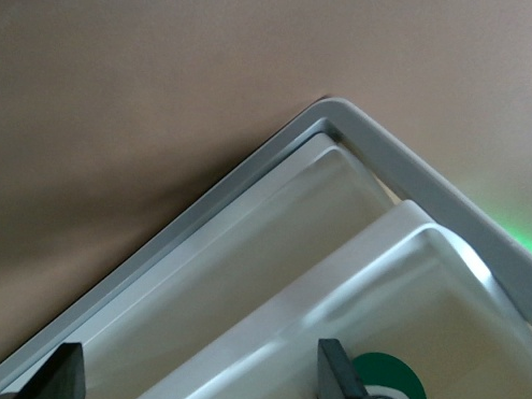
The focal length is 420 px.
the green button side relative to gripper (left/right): right
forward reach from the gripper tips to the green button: 20 millimetres
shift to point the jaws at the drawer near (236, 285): right: 14 millimetres and up: 15 millimetres
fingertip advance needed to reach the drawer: 38 millimetres
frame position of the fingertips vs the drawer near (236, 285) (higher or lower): lower
